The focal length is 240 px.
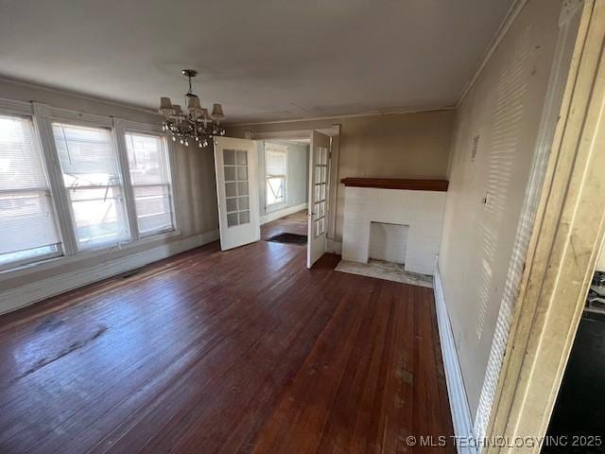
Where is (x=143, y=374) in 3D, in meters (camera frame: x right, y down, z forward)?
(-1.20, 1.11, 1.82)

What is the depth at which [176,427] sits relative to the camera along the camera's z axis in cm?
145

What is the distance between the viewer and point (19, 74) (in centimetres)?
224

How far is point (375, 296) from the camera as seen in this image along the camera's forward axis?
2.97 metres

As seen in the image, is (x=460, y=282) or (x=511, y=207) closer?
(x=511, y=207)

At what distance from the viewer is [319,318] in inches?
99.3

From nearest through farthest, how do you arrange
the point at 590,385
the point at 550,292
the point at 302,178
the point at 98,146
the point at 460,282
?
the point at 550,292
the point at 590,385
the point at 460,282
the point at 98,146
the point at 302,178

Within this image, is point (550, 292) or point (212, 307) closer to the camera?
point (550, 292)

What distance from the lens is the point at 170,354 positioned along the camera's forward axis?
6.63 ft

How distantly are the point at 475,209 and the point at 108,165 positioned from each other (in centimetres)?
424

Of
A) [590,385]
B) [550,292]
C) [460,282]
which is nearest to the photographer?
[550,292]

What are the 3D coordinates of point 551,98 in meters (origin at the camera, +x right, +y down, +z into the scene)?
(0.78, -0.40, 0.76)

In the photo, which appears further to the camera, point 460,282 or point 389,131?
point 389,131

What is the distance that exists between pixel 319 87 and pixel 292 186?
534 centimetres

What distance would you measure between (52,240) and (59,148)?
3.59 ft

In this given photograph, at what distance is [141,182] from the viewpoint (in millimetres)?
3719

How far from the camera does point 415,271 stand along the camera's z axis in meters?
3.62

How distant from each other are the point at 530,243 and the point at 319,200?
333 centimetres

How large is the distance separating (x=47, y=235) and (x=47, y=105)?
4.76ft

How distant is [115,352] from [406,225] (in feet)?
12.0

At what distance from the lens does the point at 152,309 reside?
2639 millimetres

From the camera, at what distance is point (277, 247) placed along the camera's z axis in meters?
4.72

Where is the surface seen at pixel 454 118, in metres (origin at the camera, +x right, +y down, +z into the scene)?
(2.03, -1.45, 3.24)
